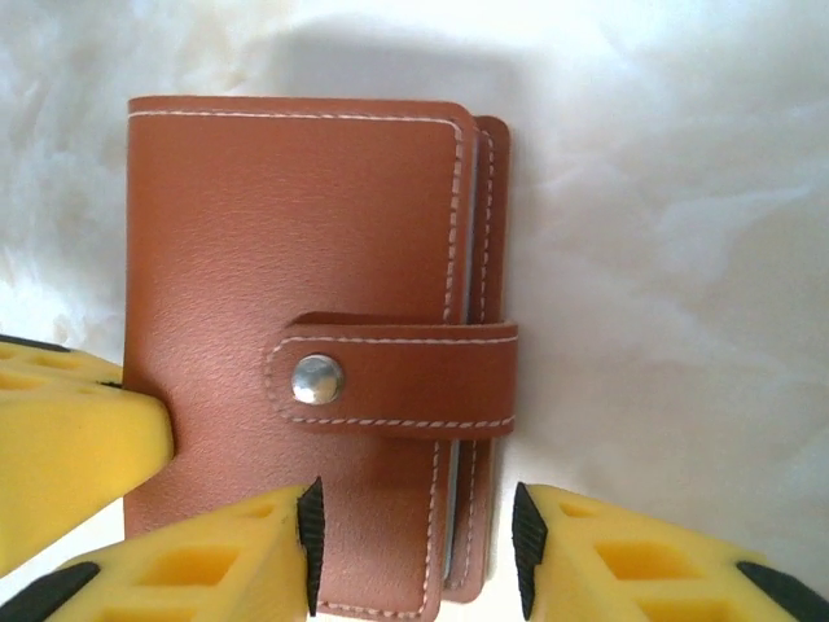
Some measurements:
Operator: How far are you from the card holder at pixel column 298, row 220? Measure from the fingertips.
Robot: I'd put it at 5.9 cm.
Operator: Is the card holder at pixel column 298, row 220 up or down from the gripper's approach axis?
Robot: The gripper should go up.
